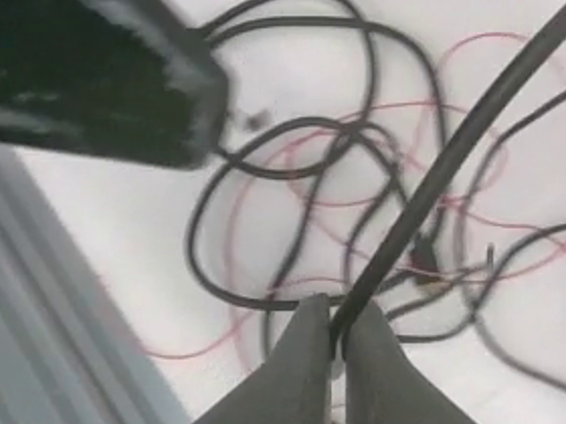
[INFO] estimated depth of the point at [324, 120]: 0.44 metres
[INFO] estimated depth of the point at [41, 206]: 0.47 metres
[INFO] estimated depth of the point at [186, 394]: 0.42 metres
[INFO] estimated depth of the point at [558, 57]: 0.44 metres
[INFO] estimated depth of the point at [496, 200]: 0.42 metres
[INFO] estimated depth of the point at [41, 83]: 0.08 metres
